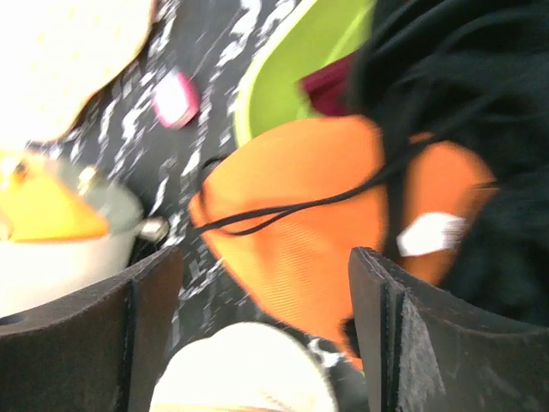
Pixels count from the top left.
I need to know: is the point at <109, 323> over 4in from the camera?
No
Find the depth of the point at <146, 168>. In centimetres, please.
46.4cm
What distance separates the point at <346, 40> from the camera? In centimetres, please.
28.8cm
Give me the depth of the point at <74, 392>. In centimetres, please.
6.9cm
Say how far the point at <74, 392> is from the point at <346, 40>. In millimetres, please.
289mm
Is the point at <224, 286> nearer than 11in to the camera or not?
No
